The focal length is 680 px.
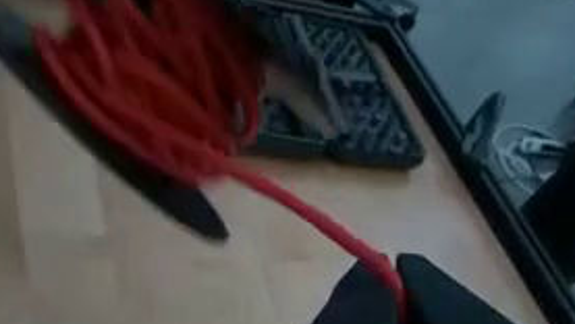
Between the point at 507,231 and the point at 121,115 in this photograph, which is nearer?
the point at 121,115

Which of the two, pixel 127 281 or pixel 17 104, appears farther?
pixel 17 104

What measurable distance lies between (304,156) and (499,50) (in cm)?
256.6

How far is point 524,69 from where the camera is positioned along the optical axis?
9.237ft

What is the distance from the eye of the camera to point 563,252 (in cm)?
101.5

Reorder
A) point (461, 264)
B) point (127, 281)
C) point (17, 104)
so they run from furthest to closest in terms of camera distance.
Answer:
point (461, 264), point (17, 104), point (127, 281)

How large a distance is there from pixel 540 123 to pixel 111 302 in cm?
244.4

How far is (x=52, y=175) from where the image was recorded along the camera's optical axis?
38.6cm

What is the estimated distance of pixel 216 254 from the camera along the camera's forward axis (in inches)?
15.51

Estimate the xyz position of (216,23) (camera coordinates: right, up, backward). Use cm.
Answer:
(-1.5, 2.9, -14.4)

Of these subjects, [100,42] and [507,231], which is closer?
[100,42]

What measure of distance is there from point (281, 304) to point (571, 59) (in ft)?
10.237

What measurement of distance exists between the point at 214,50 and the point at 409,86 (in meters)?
0.493

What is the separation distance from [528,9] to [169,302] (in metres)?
3.362

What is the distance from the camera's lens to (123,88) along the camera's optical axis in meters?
0.134

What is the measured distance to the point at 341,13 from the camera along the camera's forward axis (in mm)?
626

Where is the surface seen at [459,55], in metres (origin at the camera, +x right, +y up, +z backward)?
(0.687, 0.424, -2.651)

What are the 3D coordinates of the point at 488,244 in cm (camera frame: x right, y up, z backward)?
(15.5, -6.3, -51.0)

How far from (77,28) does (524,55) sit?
3.022 m

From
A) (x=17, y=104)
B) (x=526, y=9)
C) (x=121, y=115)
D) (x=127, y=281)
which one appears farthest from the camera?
(x=526, y=9)

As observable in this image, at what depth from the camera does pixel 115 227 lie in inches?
14.94

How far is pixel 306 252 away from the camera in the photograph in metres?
0.424

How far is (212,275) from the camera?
383mm
